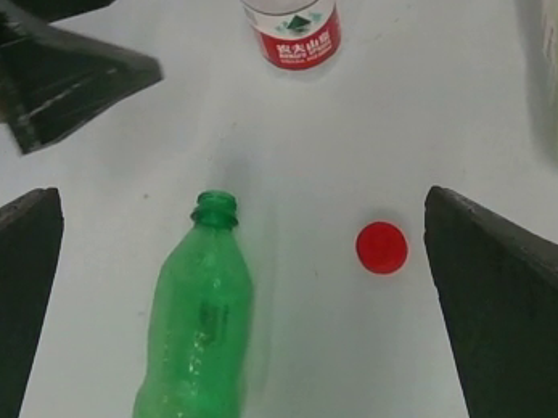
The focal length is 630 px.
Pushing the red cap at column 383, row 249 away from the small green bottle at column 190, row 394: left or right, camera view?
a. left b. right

b.

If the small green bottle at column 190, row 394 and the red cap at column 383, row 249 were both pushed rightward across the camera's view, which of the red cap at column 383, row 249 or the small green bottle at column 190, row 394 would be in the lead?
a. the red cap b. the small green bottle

a.

